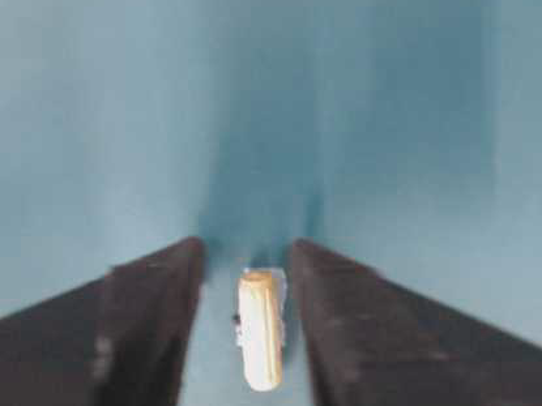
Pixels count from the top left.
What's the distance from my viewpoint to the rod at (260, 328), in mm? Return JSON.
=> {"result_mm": 142}
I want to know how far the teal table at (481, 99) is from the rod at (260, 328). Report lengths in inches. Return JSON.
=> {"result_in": 2.1}
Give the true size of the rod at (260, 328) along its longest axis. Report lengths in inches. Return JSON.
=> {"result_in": 0.9}
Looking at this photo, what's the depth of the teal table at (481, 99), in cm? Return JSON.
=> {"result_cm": 14.2}
